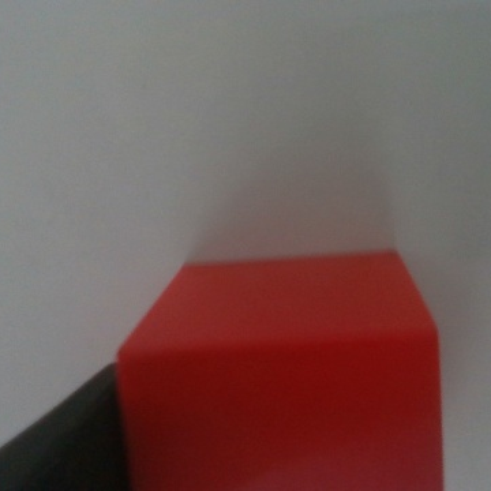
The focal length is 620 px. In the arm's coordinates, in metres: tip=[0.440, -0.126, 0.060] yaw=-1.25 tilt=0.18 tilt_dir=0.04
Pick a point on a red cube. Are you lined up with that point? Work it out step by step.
Red cube: pixel (281, 368)
Spot straight below the gripper: (335, 406)
Offset right in the image: about -0.009 m
Offset up in the image: about 0.015 m
Image right, in the arm's axes = (cos(yaw), sin(yaw)) = (cos(-1.25), sin(-1.25)) = (0.315, -0.949)
Image up, in the arm's axes = (-sin(yaw), cos(yaw)) = (0.949, 0.315)
Move = offset right * image right + offset up * image up = -0.009 * (0.315, -0.949) + 0.015 * (0.949, 0.315) = (0.011, 0.013) m
New position = tip + move = (0.440, -0.126) + (0.011, 0.013) = (0.451, -0.113) m
Length of the move = sqrt(0.011^2 + 0.013^2) = 0.017 m
Lined up (within 0.02 m)? 0.017 < 0.02, so yes
